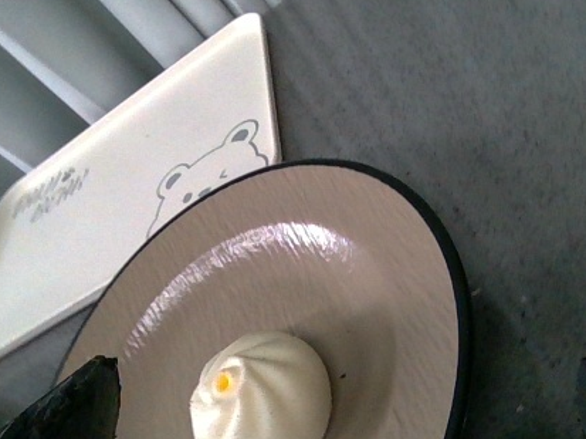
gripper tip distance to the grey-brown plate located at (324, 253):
16.0 centimeters
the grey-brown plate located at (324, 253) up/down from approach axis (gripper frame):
down 6.3 centimeters
